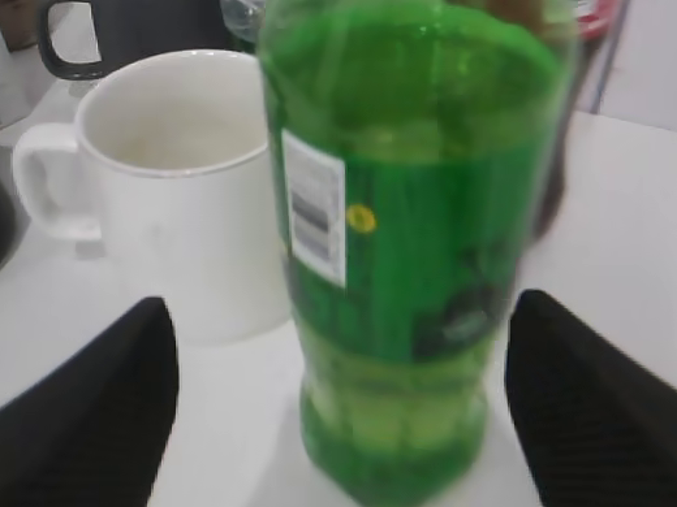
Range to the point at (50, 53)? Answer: 346 mm.
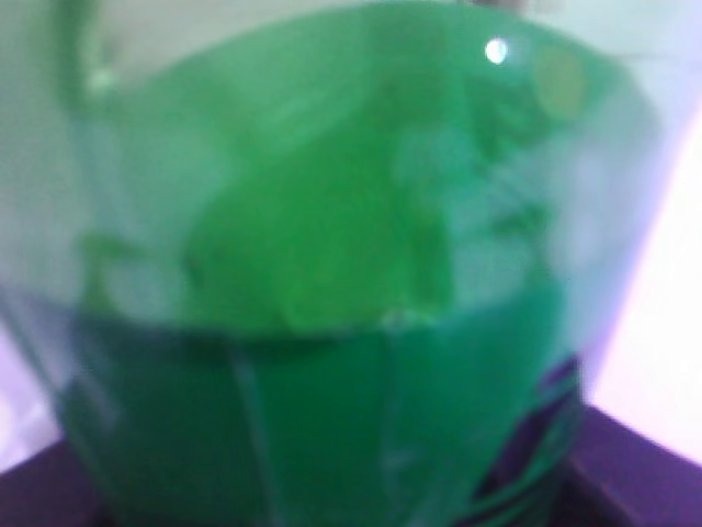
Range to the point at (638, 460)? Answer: 67 mm.
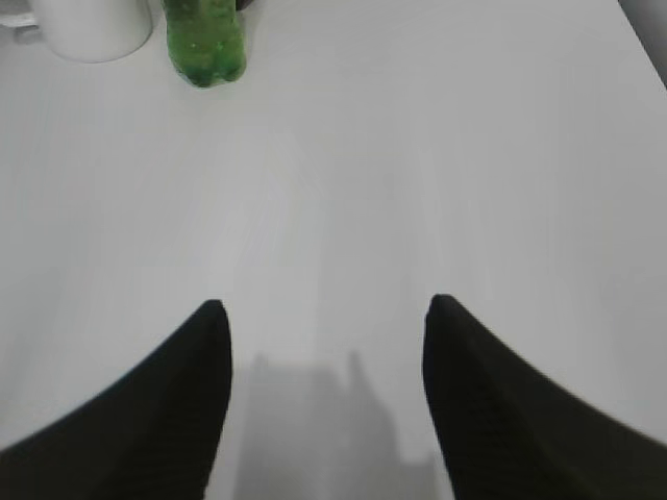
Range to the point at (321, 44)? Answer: 447 mm.
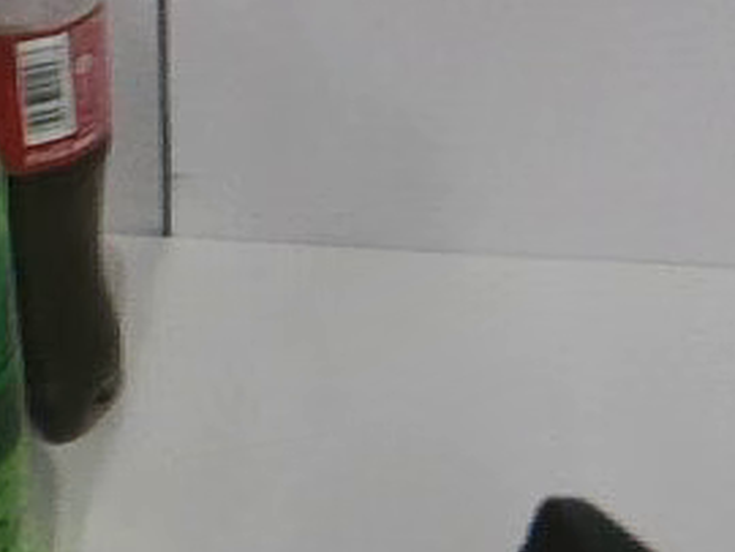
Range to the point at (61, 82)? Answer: 368 mm.
